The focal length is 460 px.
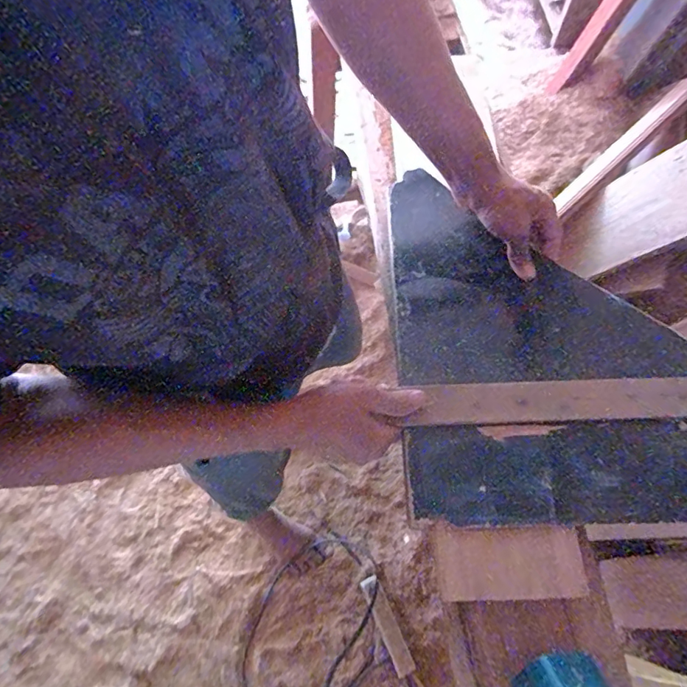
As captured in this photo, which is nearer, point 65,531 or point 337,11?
point 337,11

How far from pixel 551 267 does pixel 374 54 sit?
0.294 meters

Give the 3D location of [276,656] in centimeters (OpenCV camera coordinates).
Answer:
(-15.0, 69.8, 103.2)

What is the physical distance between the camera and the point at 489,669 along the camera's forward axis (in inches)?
15.68

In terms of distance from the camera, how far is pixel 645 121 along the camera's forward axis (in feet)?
3.896

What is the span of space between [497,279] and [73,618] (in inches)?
47.57

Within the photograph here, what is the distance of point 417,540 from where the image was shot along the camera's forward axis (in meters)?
1.105

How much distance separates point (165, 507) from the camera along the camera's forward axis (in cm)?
116.0

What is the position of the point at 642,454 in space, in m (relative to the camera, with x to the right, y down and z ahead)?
(0.283, 0.105, 0.438)

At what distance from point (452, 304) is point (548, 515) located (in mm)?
237

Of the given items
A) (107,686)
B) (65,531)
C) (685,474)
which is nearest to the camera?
(685,474)

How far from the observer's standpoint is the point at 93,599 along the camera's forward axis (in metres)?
1.097

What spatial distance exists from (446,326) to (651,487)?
9.65 inches

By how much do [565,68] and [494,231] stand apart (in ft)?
3.652

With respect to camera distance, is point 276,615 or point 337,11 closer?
point 337,11

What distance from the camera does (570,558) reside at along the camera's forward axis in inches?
16.53

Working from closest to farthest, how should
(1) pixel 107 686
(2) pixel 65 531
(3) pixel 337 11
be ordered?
(3) pixel 337 11
(1) pixel 107 686
(2) pixel 65 531

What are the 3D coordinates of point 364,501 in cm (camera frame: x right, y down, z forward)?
(5.3, 39.8, 116.4)

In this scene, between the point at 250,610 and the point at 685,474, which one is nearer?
the point at 685,474

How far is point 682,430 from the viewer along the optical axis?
44.1 cm

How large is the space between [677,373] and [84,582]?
1275 millimetres

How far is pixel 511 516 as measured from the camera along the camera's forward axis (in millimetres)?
432

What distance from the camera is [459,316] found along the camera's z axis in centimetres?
52.2
